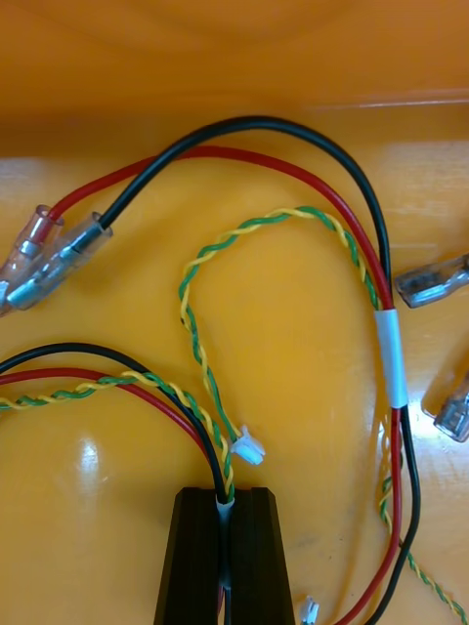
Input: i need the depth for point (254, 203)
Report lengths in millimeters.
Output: 74 millimeters.
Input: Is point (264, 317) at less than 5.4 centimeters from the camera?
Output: No.
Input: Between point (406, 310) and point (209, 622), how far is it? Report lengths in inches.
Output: 2.8 inches.
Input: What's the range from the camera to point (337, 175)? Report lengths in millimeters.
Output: 73 millimeters.
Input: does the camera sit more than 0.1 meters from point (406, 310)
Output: No.
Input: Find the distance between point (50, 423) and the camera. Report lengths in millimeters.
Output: 90 millimeters.
